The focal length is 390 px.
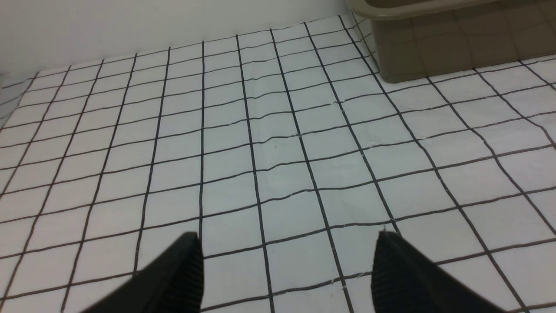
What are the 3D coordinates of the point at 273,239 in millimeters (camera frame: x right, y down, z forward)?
(-5, 58, 290)

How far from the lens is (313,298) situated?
25.2 centimetres

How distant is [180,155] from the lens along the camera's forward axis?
0.381m

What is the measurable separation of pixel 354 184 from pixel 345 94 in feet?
0.437

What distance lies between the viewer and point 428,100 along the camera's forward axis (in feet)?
1.275

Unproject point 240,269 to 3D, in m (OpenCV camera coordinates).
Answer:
(-0.027, 0.076, 0.276)

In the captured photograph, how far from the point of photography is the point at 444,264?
0.839ft

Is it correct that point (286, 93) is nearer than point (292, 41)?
Yes

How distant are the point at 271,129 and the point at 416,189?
15.3 centimetres

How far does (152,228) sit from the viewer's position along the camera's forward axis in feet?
1.035

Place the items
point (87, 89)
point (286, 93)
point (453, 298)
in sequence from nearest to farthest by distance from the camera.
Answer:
1. point (453, 298)
2. point (286, 93)
3. point (87, 89)

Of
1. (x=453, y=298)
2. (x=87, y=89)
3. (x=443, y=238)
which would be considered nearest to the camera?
(x=453, y=298)

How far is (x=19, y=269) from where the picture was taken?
0.303 metres

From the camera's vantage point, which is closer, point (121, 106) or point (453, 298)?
point (453, 298)

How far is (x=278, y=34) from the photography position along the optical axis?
55.0 centimetres

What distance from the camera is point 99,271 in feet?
0.956

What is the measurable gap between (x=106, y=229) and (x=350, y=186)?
203 mm

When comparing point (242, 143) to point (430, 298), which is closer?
point (430, 298)

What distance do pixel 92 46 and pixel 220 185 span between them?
358mm

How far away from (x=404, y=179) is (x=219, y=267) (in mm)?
159

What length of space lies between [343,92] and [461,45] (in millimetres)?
121

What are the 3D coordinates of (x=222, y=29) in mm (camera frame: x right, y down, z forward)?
(-82, -189, 561)

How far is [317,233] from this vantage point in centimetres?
28.9
